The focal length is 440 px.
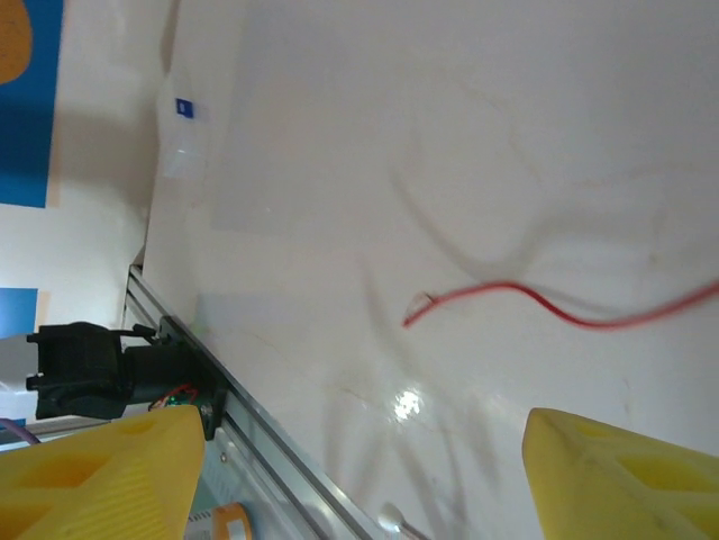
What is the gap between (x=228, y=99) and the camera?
47.2 cm

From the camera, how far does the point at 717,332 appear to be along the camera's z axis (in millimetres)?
148

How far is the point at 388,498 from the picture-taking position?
261 mm

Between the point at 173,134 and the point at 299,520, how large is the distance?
468 millimetres

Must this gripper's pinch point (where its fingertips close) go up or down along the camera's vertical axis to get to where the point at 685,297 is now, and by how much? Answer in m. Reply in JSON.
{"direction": "up", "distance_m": 0.024}

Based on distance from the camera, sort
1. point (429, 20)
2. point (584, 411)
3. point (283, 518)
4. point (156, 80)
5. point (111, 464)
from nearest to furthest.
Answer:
point (111, 464) → point (584, 411) → point (429, 20) → point (283, 518) → point (156, 80)

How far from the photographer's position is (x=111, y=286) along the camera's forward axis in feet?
2.397

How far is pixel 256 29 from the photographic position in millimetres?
429

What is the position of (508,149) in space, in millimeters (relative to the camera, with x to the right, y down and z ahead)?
(73, -58, 213)

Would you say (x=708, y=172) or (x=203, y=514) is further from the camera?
(x=203, y=514)

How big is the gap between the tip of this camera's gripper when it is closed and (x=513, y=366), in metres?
0.132

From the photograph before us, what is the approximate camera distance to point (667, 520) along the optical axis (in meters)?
0.055

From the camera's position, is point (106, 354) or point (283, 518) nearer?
point (283, 518)

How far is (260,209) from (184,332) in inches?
8.63

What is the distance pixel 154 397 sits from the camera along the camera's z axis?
0.465m

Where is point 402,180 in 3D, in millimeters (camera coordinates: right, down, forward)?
(27, -54, 267)

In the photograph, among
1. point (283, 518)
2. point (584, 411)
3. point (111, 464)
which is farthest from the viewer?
point (283, 518)

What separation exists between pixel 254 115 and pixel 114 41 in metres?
0.390

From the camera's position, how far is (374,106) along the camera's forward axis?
0.290 m

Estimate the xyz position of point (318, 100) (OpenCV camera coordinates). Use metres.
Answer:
(-0.030, -0.130, 0.340)

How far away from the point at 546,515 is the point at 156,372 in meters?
0.454

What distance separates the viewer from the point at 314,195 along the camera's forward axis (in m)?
0.338

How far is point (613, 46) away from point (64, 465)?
0.734 feet

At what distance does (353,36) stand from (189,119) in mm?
315

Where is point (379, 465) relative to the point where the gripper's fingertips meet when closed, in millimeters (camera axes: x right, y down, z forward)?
(12, 85, 175)

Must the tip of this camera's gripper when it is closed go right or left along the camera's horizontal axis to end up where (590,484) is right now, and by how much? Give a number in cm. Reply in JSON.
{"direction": "right", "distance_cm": 3.5}

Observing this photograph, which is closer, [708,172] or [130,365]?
[708,172]
